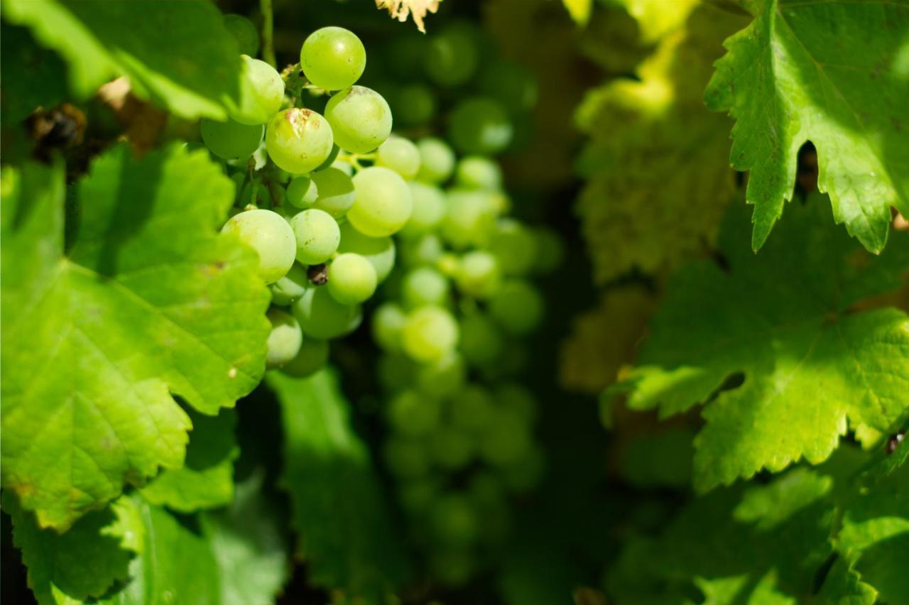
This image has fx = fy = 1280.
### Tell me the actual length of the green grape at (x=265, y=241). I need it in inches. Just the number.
0.6

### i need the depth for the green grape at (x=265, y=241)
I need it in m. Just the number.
0.243

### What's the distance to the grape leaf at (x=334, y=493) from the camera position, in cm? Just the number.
32.3

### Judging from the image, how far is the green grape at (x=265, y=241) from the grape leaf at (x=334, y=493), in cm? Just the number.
10.0

